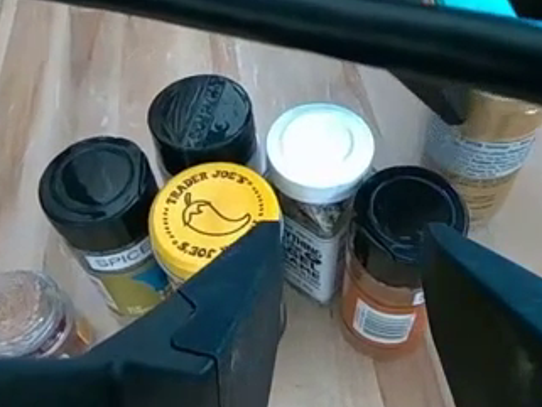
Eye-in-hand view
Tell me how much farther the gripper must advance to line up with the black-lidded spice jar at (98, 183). Roughly 101 mm
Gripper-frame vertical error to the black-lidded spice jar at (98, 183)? Down 32 mm
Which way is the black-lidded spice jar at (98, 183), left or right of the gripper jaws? Left
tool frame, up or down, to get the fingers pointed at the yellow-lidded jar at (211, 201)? Down
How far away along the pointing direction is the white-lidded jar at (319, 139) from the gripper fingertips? Roughly 117 mm
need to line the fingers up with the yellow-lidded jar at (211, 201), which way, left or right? Left
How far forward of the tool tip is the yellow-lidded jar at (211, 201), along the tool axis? Roughly 89 mm
